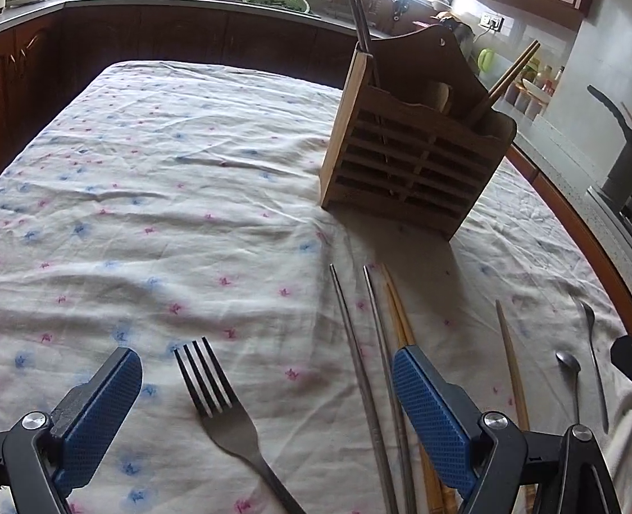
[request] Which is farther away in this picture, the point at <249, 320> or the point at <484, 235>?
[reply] the point at <484, 235>
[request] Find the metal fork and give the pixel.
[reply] <257, 454>
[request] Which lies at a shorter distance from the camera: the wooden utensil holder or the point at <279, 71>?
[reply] the wooden utensil holder
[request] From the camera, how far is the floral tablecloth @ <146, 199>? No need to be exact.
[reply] 246 millimetres
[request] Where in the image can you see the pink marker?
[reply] I don't see a pink marker.
